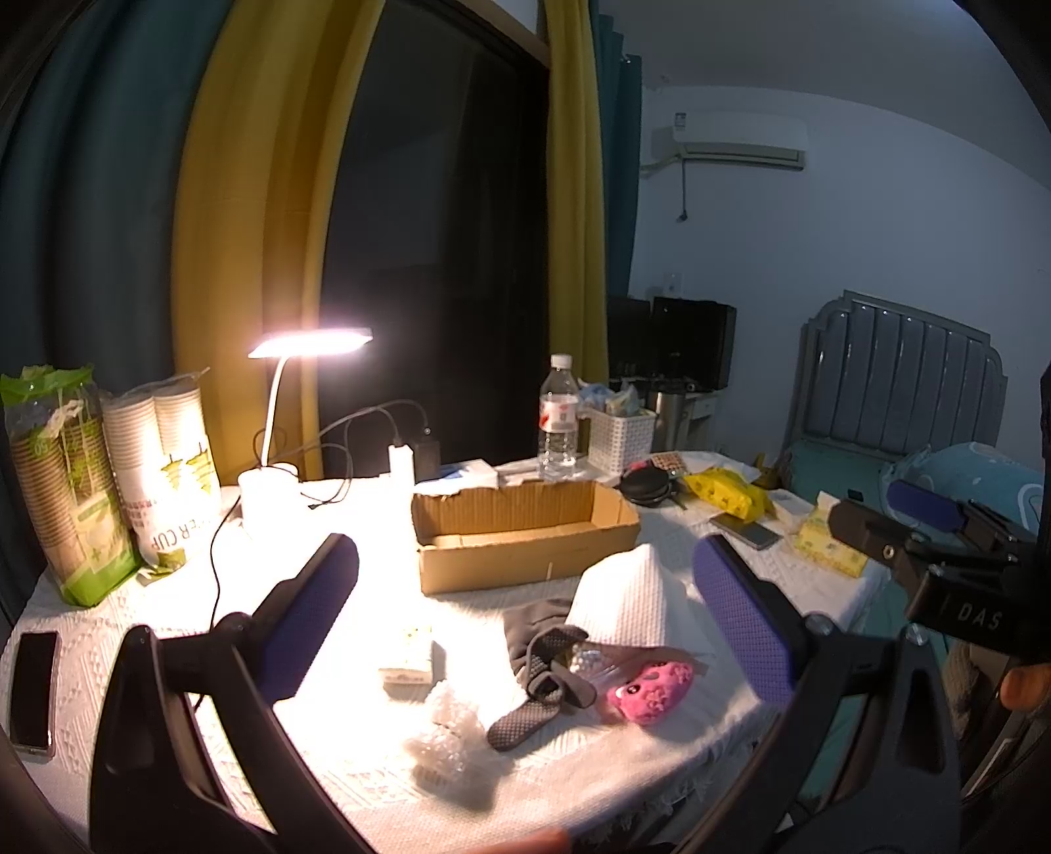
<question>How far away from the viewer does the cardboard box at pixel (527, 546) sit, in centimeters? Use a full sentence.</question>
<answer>From the lens, the cardboard box at pixel (527, 546) is about 41 cm away.</answer>
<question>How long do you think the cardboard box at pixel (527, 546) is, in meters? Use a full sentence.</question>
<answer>The maximum extent of the cardboard box at pixel (527, 546) is roughly 0.28 m.</answer>
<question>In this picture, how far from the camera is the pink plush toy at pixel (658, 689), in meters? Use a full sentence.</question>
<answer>Along the camera's viewing axis, the pink plush toy at pixel (658, 689) is 0.25 m out.</answer>
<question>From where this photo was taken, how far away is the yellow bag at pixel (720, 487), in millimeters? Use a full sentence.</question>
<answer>The yellow bag at pixel (720, 487) is at a depth of 594 mm.</answer>
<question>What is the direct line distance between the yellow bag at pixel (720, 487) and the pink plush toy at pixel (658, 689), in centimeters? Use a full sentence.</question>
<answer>As the crow flies, the yellow bag at pixel (720, 487) to the pink plush toy at pixel (658, 689) is 42 cm.</answer>
